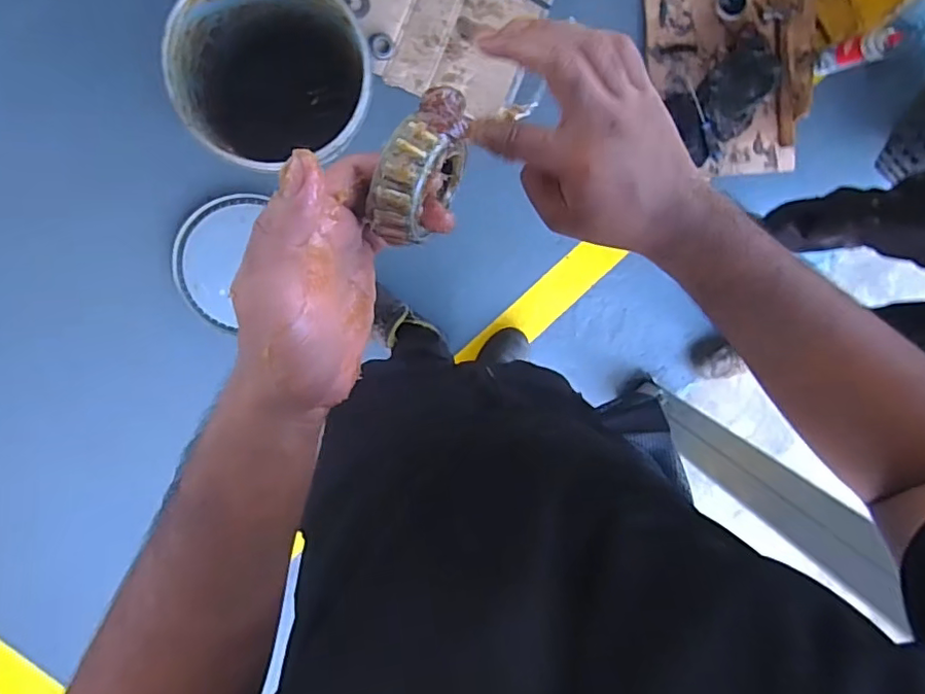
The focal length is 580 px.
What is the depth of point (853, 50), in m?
1.292
